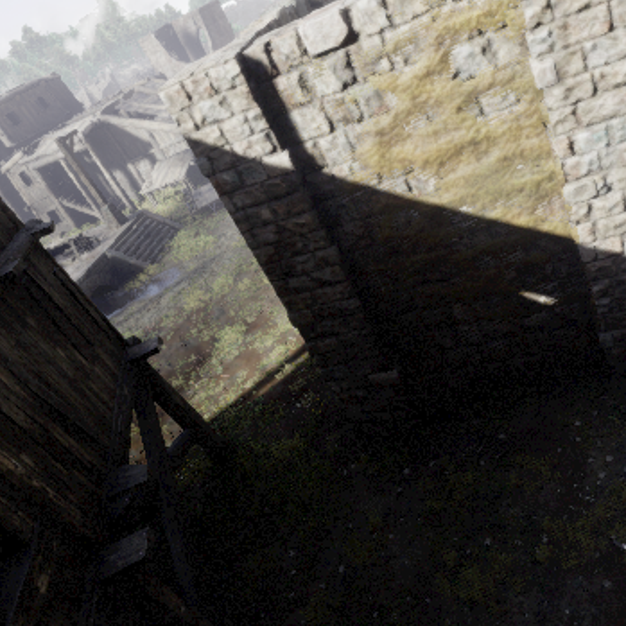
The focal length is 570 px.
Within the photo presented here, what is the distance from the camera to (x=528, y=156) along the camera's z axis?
7.48 meters

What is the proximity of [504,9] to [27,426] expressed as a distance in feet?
24.5

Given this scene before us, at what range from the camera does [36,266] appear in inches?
371

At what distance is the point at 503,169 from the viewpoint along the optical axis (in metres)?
7.66

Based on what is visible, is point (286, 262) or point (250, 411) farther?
point (250, 411)

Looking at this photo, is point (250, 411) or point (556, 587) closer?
point (556, 587)

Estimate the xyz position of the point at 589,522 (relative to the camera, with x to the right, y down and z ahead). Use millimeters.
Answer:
(3629, 2734, 7432)

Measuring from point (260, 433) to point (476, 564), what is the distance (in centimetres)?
657

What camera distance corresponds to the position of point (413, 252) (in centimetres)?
880

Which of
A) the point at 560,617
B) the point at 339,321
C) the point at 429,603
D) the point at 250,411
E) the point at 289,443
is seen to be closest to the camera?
the point at 560,617

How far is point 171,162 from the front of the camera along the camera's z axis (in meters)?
34.9

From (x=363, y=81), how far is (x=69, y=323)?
5984 millimetres

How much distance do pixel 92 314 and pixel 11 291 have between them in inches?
81.6

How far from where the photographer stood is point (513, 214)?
8.03m

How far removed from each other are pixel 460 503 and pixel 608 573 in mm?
2575

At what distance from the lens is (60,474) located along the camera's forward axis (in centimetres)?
724

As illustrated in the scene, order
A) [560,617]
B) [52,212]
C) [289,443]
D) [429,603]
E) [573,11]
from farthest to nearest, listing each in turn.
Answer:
[52,212] → [289,443] → [429,603] → [560,617] → [573,11]

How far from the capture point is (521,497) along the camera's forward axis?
8569 mm

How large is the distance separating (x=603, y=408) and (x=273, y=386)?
8547 mm

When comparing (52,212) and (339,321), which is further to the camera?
(52,212)

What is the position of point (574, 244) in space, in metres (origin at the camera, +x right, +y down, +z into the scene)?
(3.84, -1.01, 8.17)

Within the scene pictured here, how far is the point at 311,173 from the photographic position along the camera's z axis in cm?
840

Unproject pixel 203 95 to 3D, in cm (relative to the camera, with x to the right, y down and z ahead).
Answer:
(-146, -295, 775)
